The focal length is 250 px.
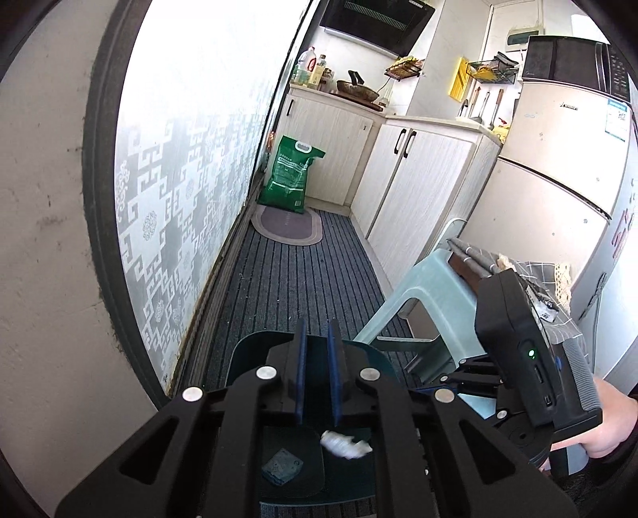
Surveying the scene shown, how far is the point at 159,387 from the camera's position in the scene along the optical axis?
0.778 feet

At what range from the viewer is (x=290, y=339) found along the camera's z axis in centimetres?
32.0

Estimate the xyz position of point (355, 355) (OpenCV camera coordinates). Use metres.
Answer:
(0.016, 0.038, 0.097)

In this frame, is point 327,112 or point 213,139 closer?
point 213,139

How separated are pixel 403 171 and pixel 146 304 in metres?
1.033

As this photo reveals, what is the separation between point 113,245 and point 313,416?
47.1 centimetres

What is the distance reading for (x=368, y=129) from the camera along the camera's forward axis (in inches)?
50.60

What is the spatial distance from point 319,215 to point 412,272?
1175 millimetres

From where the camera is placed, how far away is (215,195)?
437 mm

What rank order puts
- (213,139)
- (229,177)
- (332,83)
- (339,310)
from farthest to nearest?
1. (332,83)
2. (339,310)
3. (229,177)
4. (213,139)

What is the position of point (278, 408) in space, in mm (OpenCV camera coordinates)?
(-12, 45, 66)

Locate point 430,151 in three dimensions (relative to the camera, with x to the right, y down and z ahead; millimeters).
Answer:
(426, -423, 776)

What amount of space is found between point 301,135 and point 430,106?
861 mm

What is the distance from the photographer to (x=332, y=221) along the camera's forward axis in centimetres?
147.4

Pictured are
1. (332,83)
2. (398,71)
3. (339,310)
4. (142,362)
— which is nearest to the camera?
(142,362)

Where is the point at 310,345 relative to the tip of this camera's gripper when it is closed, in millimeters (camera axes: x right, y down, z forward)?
(-9, 80, 203)

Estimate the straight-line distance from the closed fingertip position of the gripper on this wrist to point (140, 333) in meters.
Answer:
0.200

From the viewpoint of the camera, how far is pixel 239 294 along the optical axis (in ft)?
2.442

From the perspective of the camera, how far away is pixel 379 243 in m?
1.078

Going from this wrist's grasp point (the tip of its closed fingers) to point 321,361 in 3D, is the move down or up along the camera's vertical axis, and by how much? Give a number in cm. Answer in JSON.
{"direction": "down", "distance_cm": 11.3}

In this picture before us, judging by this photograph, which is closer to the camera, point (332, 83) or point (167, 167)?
point (167, 167)

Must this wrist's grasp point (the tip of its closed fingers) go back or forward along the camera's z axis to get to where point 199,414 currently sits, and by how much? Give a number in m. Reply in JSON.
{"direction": "back", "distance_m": 0.074}

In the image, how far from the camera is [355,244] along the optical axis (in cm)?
130.9

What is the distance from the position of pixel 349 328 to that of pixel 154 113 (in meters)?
0.751

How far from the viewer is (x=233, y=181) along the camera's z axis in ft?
1.927

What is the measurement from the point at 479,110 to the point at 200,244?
5.507 ft

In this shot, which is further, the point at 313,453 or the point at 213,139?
the point at 313,453
